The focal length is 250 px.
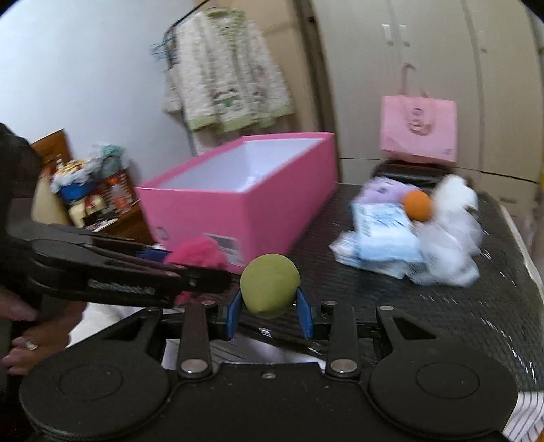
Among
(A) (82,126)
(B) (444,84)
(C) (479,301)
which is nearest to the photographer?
(C) (479,301)

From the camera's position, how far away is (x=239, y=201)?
9.30 inches

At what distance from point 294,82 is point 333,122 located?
1.076 feet

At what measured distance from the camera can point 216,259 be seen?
0.18m

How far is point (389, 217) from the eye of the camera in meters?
0.28

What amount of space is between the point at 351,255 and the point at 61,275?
26.9 centimetres

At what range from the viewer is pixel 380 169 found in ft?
3.05

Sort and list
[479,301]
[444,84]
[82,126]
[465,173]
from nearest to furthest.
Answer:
[479,301] → [444,84] → [465,173] → [82,126]

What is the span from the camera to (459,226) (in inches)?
8.05

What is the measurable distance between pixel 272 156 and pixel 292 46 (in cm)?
98.8

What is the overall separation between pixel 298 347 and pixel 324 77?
48.51 inches

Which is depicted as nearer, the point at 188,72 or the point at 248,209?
the point at 248,209

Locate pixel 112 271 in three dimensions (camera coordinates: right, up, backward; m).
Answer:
(-0.069, -0.016, -0.098)

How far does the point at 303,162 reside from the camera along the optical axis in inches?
12.48

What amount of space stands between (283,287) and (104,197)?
1.31m

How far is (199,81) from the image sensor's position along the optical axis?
886 mm

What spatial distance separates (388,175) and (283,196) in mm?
775

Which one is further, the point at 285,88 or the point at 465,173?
the point at 285,88

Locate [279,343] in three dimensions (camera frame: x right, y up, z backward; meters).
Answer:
(0.011, -0.093, -0.208)

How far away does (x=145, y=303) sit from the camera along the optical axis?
11.0 centimetres

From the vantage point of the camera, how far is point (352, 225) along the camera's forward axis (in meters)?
0.36

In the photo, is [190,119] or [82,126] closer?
[190,119]

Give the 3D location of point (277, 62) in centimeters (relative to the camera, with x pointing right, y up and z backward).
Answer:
(5.6, 94.7, -114.2)
